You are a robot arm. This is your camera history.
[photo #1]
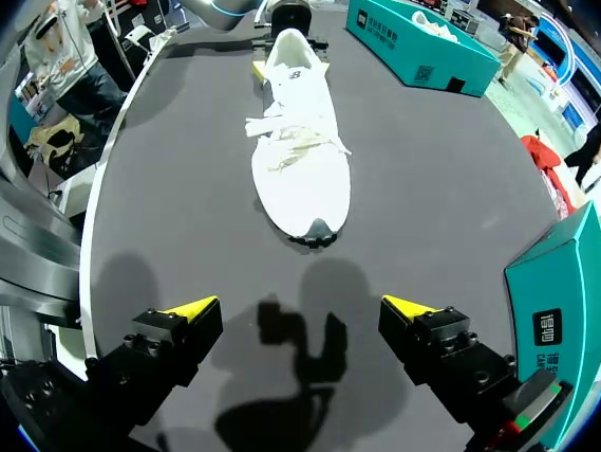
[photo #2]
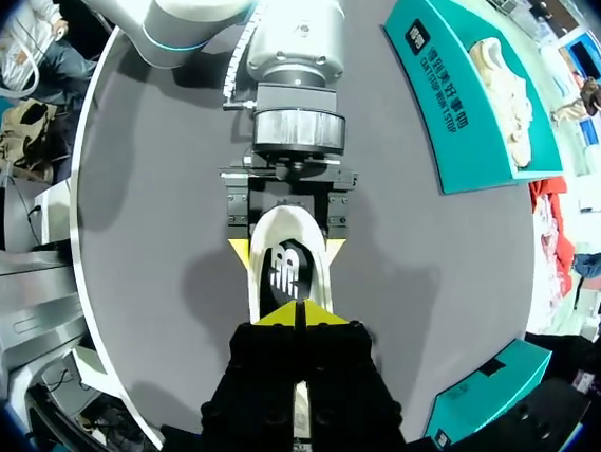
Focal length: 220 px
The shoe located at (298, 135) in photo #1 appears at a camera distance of 201 mm.
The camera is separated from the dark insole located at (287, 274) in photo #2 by 233 mm.
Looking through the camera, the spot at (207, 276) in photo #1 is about 230 mm away.
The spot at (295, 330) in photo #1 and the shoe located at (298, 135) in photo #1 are 193 mm apart.
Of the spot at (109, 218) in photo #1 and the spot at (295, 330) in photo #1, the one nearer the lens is the spot at (295, 330) in photo #1.
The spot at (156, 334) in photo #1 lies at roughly 61 mm from the camera.
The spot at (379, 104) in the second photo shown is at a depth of 293 mm.
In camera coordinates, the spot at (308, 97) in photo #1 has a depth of 214 mm.
